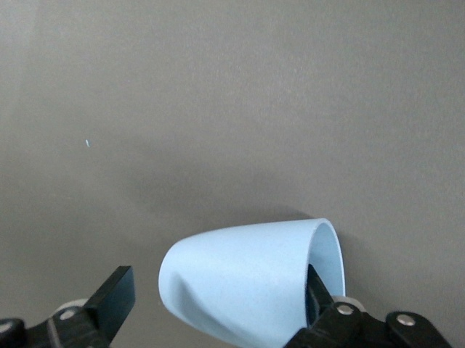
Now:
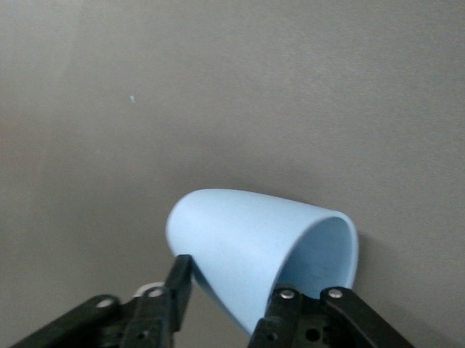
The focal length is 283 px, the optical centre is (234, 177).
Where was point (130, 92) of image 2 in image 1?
[83, 136]
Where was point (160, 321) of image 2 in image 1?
on the gripper
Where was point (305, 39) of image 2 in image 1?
[247, 93]
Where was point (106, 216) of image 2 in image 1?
[66, 261]
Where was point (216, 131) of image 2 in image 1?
[171, 176]
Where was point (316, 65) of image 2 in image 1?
[258, 117]
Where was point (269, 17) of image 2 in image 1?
[213, 71]
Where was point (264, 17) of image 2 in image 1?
[208, 71]
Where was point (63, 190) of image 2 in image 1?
[17, 235]
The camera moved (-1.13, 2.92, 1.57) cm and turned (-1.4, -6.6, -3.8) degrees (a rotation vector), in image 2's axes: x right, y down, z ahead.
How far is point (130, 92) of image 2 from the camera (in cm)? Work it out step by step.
Same point in image 1: (83, 136)
Lens distortion: small
Without the rotation = (83, 136) rotated by (1.4, 6.6, 3.8) degrees = (125, 123)
Parallax in y = 123 - 92 = 31 px
Pixels from centre = 123 - 177 = -54 px
Depth = (focal length * move down - pixels from centre * move ahead) / parallax = (283 * 2.92 - (-54) * 1.57) / 31 = (826.36 - (-84.78)) / 31 = 911.14 / 31 = 29.4 cm
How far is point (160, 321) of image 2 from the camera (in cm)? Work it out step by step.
Same point in image 1: it moves with the camera, so can't triangulate
Estimated depth ~ 9.4 cm
